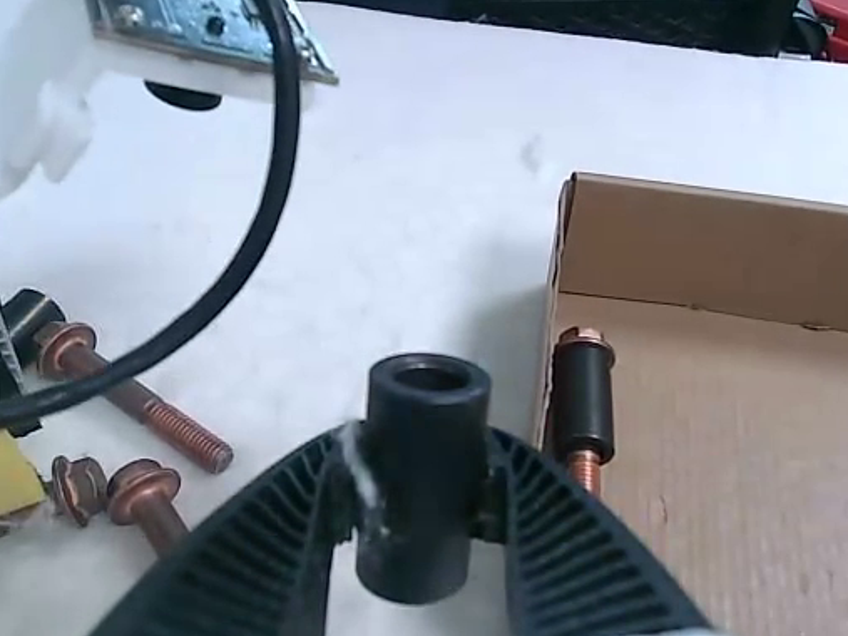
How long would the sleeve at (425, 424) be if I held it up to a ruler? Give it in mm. I make the sleeve at (425, 424) about 42 mm.
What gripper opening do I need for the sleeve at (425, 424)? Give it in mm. Maybe 22 mm.
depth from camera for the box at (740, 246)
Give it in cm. I'd estimate 30.1 cm.
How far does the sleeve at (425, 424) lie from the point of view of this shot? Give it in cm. I'd estimate 11.6 cm.
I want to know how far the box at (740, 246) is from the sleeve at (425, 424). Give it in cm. Roughly 22.4 cm in a straight line.
